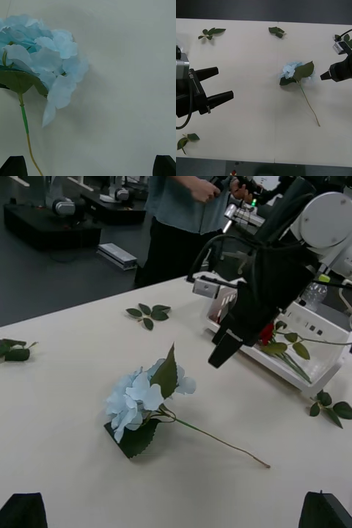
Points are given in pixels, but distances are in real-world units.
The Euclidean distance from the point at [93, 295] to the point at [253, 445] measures 198.4 cm.
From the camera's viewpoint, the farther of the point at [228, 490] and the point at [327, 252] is the point at [228, 490].
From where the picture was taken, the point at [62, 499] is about 37.3 cm away.
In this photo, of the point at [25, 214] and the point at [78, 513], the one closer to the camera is the point at [78, 513].
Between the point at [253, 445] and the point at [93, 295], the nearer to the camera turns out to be the point at [253, 445].
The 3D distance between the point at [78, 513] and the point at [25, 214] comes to 296.0 cm.
